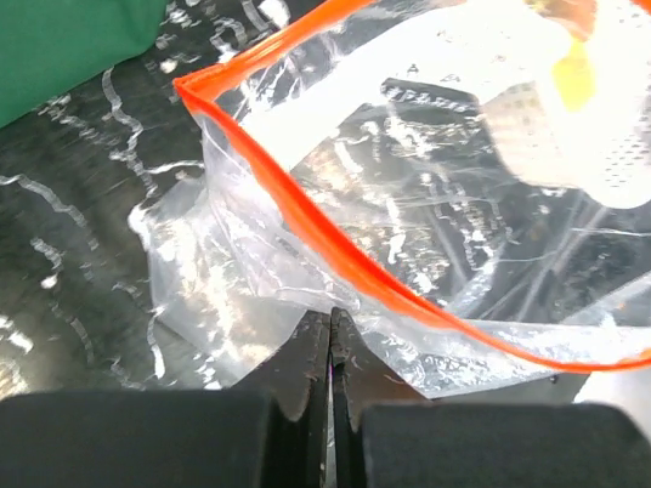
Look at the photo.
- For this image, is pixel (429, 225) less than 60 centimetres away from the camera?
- Yes
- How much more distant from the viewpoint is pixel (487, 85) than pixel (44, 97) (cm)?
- 6.6 centimetres
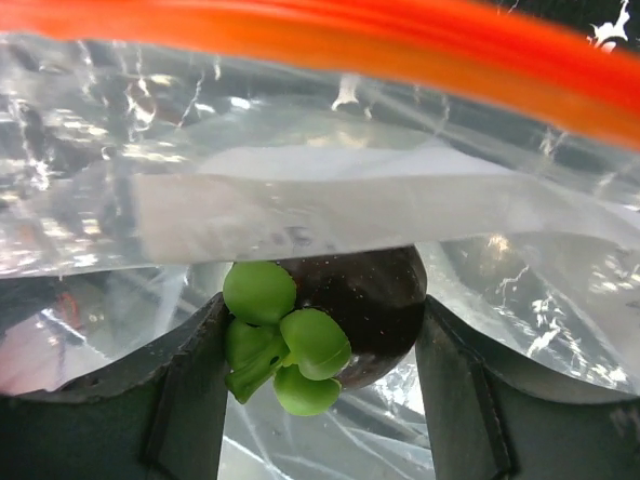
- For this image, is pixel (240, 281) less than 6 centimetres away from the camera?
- No
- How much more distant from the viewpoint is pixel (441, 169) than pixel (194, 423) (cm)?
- 11.0 centimetres
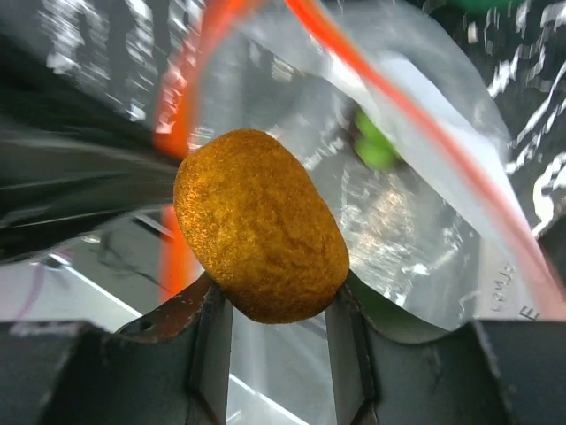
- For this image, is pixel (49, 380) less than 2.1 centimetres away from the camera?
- No
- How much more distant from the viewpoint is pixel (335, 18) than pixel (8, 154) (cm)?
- 16.9 centimetres
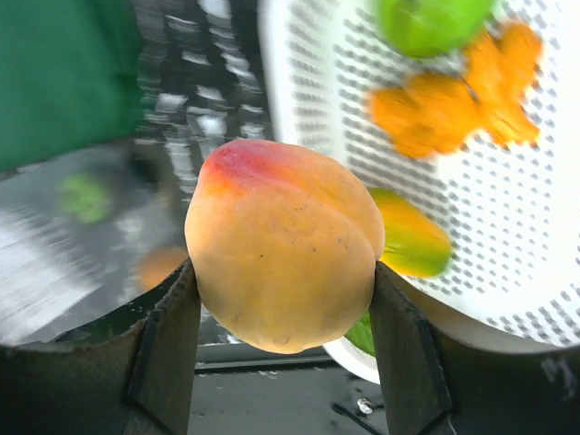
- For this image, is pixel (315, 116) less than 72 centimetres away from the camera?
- Yes
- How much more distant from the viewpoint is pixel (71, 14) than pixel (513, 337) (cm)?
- 25.1 centimetres
